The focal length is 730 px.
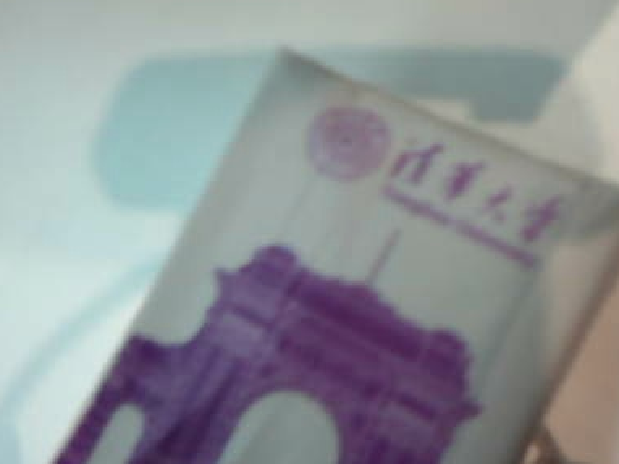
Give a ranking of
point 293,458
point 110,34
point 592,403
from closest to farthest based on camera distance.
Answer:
1. point 293,458
2. point 592,403
3. point 110,34

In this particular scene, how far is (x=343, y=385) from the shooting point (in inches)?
3.39

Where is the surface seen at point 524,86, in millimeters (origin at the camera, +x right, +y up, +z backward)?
(36, 25, -124)

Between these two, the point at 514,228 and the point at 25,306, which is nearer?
the point at 514,228

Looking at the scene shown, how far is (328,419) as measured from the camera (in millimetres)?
86

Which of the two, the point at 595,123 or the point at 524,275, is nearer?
the point at 524,275

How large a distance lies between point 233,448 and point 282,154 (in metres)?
0.04

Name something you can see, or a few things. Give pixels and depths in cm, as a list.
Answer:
- pack (341, 398): 8.6 cm

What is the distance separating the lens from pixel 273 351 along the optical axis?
0.289 feet

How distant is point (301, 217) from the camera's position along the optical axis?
0.09 meters

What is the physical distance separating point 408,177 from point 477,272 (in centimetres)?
1.5

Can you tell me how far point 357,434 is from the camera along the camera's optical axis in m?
0.09

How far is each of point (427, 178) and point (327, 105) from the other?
16mm

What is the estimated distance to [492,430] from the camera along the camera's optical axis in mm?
84

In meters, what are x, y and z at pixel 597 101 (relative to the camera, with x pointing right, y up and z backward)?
(0.048, 0.022, -0.122)

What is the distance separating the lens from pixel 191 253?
0.306 ft

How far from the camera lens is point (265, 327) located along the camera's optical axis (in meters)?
0.09
